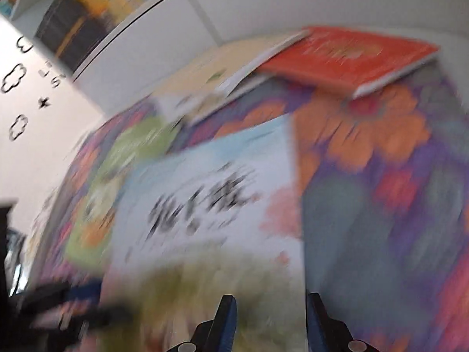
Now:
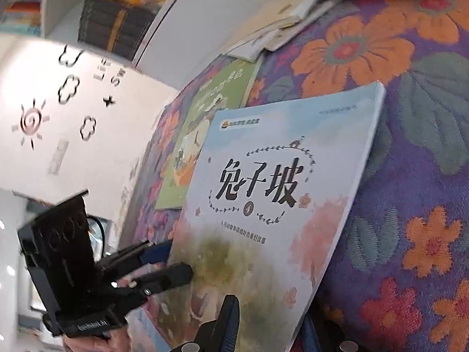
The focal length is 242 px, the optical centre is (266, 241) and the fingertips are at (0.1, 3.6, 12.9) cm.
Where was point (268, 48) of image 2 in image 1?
[186, 120]
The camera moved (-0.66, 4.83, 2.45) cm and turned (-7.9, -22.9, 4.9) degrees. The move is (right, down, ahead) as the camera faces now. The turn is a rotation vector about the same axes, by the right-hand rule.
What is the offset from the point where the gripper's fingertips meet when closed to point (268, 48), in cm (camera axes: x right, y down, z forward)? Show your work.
Same point in image 1: (186, 120)
Lens distortion: too large to triangulate
Depth ≈ 19.9 cm
Right of the camera ≈ 0.3 cm
Down from the camera ≈ -20.9 cm
From the fingertips = (right, down, depth) − fingertips = (0.3, -20.9, 19.9) − (0.1, 3.6, 12.9) = (0.2, -24.5, 7.0) cm
Between the fingers? no
